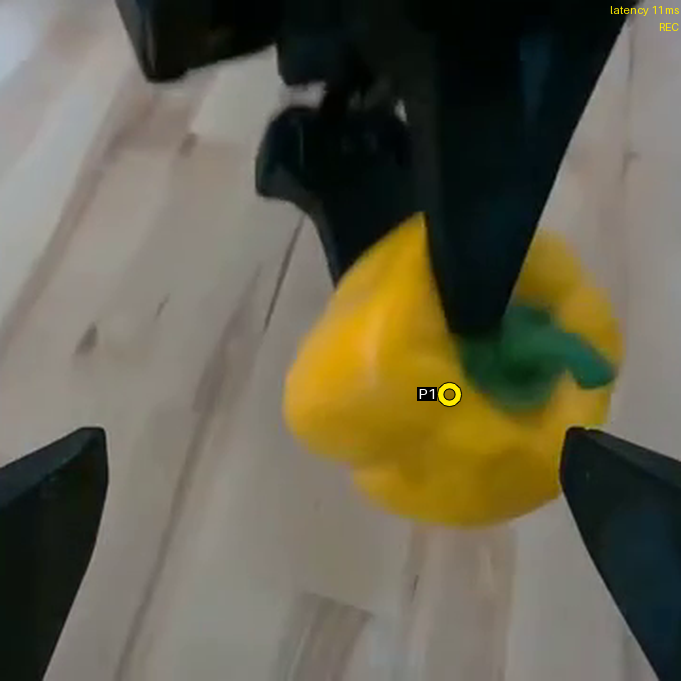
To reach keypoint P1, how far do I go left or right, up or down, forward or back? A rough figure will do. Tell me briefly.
The fingertips need to go 25 mm right, 2 mm up and 22 mm forward.
